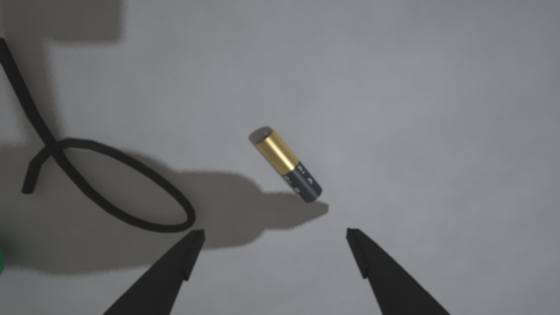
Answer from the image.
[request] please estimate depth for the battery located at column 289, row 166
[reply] I'd say 13.5 centimetres.
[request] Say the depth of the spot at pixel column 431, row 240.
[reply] Approximately 17.3 centimetres.
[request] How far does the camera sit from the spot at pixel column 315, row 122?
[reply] Roughly 14.1 centimetres.
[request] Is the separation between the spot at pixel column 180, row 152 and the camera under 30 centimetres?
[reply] Yes
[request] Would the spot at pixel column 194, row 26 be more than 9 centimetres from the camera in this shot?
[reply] Yes
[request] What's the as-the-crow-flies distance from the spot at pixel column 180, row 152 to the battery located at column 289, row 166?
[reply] Straight line: 7.0 centimetres.
